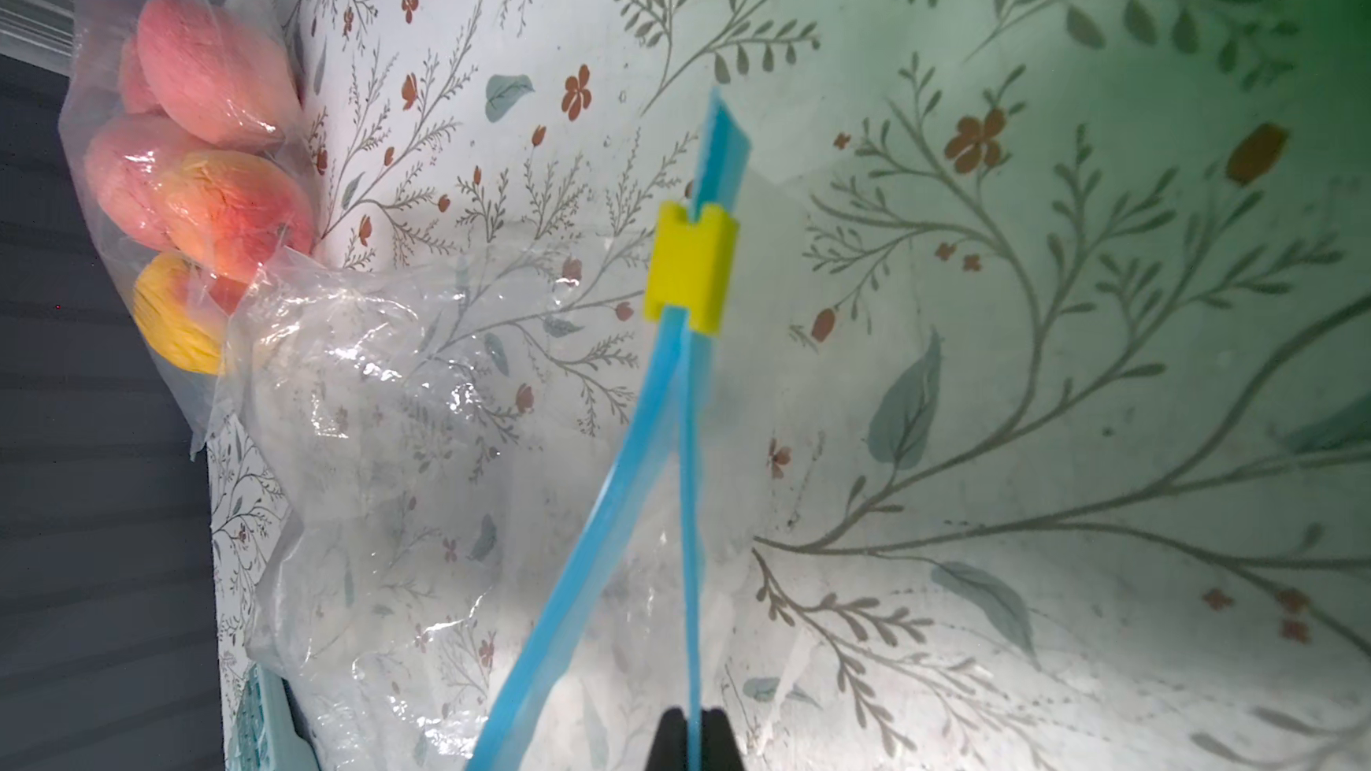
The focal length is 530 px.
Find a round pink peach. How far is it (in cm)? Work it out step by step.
Position in the image: (138, 147)
Edge pixels: (120, 228), (156, 115)
Span in pixels = √((156 - 120)² + (228 - 115)²) = 119 px
Physical span ≈ 6.5 cm
Distance from the camera = focal length · physical span / span in pixels = 530 · 6.5 / 119 = 28.9 cm
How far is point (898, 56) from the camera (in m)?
0.130
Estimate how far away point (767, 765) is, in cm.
15.7
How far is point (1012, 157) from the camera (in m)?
0.117
